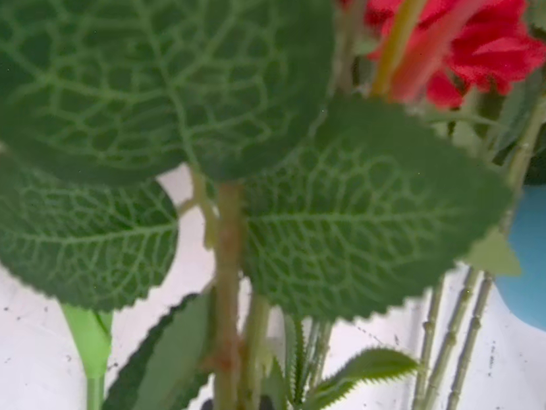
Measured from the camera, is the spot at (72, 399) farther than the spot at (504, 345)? no
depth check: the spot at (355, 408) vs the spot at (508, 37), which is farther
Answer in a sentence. I'd go with the spot at (355, 408).
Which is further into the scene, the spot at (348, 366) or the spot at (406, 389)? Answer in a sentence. The spot at (406, 389) is the more distant one.
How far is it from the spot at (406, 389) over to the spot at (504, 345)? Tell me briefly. ~0.079 metres
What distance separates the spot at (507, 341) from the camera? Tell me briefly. 0.265 metres.
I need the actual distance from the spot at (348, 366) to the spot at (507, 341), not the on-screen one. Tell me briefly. Roughly 0.167 metres in a straight line.
